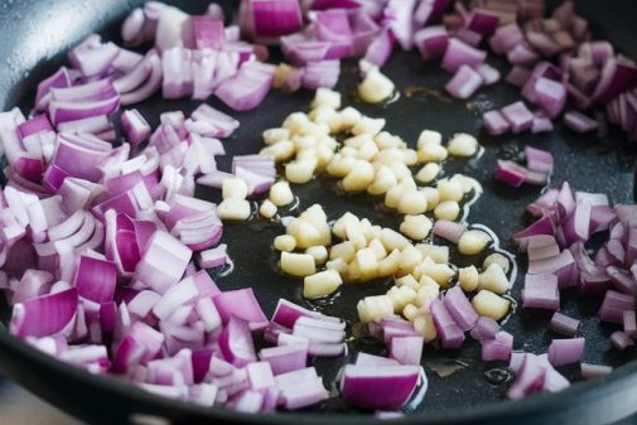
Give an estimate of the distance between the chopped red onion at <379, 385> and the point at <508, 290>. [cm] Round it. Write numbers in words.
eight centimetres

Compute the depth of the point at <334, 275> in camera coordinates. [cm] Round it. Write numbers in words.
eighty-four centimetres

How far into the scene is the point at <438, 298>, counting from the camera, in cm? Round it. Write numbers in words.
eighty-three centimetres

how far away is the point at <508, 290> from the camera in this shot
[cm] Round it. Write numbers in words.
eighty-four centimetres

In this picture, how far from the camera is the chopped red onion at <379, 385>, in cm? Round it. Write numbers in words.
seventy-nine centimetres

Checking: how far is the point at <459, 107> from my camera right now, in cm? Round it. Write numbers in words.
ninety-two centimetres

